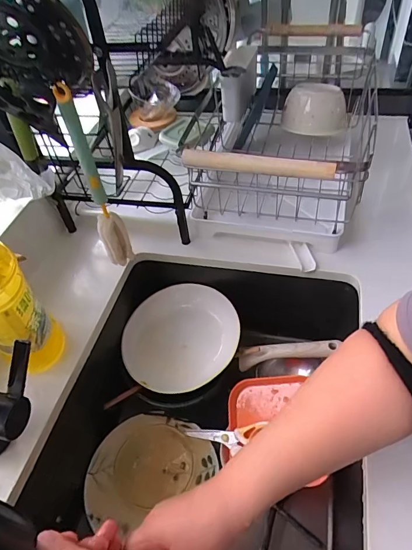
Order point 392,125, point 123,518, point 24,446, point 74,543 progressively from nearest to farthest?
1. point 74,543
2. point 24,446
3. point 123,518
4. point 392,125

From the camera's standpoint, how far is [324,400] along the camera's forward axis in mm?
323

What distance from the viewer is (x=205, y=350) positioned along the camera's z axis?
0.631 meters

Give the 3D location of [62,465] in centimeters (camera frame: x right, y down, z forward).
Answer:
(-21.0, 27.7, 56.3)

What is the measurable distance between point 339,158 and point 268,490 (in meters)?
0.606

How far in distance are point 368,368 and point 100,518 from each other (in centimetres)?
45.1

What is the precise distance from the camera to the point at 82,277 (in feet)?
2.551

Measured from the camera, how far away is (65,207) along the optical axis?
680 mm

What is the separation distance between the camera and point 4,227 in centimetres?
62.7

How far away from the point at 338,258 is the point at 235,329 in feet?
0.659

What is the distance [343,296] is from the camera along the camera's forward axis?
63.9 cm

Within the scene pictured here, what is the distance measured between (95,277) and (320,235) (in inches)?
17.74

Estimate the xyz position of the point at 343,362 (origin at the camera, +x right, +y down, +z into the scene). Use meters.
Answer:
(0.117, 0.075, 0.329)

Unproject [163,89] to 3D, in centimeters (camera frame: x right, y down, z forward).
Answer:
(-9.4, -40.9, 84.8)

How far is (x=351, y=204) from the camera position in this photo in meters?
0.553

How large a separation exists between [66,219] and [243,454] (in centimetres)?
52.4

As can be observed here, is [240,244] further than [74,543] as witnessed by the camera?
Yes

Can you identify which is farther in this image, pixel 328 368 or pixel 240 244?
pixel 240 244

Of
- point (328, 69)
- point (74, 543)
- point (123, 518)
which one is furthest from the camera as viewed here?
point (328, 69)

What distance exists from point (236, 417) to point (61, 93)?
1.615ft

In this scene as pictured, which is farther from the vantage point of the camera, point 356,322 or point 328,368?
point 356,322

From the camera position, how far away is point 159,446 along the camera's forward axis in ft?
1.958

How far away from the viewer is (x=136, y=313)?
68.3cm
